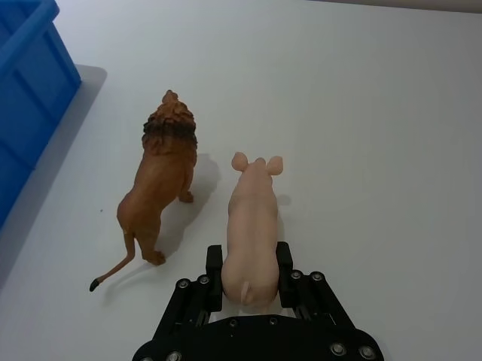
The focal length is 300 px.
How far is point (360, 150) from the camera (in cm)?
24.4
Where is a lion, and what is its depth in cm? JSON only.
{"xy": [162, 177], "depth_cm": 17.1}
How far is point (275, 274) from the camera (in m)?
0.150
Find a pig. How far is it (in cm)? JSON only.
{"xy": [252, 211], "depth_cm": 16.7}
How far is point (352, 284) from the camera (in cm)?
18.7
